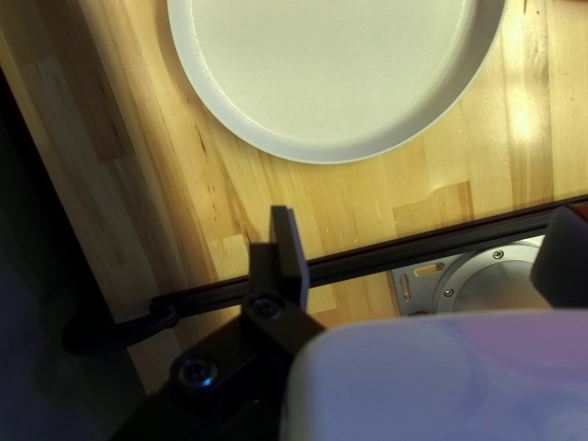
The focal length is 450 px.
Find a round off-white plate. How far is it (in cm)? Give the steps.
Position in the image: (328, 70)
Edge pixels: (187, 76), (474, 76)
Span in pixels = 474 - 187 = 287 px
Physical span ≈ 22.3 cm
Depth = focal length * physical span / span in pixels = 450 * 22.3 / 287 = 35.0 cm
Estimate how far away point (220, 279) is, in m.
0.438
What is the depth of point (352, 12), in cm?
34.6
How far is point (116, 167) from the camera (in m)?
0.400
